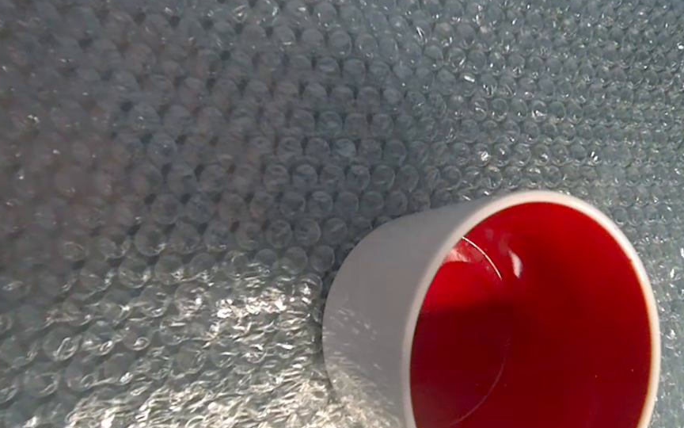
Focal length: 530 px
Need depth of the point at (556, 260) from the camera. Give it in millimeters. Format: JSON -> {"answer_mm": 177}
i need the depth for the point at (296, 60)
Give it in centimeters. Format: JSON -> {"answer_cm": 19.5}
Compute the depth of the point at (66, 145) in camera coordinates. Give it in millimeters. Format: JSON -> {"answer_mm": 177}
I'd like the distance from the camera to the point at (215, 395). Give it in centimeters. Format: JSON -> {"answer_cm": 18.8}
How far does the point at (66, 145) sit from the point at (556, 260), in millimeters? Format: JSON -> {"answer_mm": 161}
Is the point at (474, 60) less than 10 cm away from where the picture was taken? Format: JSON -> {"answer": false}
